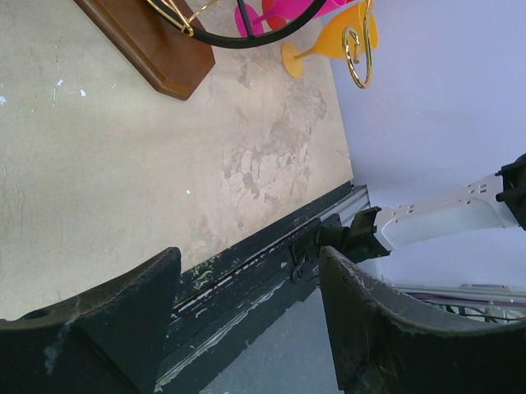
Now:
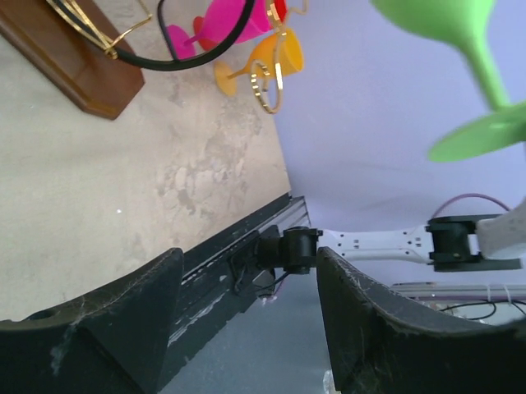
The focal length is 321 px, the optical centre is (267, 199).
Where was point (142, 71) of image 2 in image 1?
[213, 49]
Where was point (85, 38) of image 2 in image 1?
[162, 17]
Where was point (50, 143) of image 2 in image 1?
[128, 122]
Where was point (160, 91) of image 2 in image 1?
[229, 71]
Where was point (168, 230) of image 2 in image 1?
[233, 213]
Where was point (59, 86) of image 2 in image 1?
[137, 66]
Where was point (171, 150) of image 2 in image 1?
[238, 132]
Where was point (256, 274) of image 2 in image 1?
[316, 263]
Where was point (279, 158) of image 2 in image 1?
[343, 144]
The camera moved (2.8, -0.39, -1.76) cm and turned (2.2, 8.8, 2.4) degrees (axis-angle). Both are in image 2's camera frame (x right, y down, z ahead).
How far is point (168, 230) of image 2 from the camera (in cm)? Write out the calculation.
Same point in image 1: (233, 213)
Lens distortion: small
Without the rotation = (233, 213) rotated by (-2.2, -8.8, -2.4) degrees = (183, 228)
Parallax in x = 183 − 168 = 15 px
Pixels from centre = 183 − 267 = -84 px
Depth = (focal length × move right − pixels from centre × move ahead) ÷ parallax = (321 × 2.8 − (-84) × (-1.76)) ÷ 15 = (898.8 − 147.84) ÷ 15 = 750.96 ÷ 15 = 50.1 cm
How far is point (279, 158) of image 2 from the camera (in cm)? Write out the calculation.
Same point in image 1: (343, 144)
Lens distortion: small
Without the rotation = (343, 144) rotated by (-2.2, -8.8, -2.4) degrees = (290, 156)
Parallax in x = 290 − 279 = 11 px
Pixels from centre = 290 − 267 = 23 px
Depth = (focal length × move right − pixels from centre × move ahead) ÷ parallax = (321 × 2.8 − 23 × (-1.76)) ÷ 11 = (898.8 − (-40.48)) ÷ 11 = 939.28 ÷ 11 = 85.4 cm
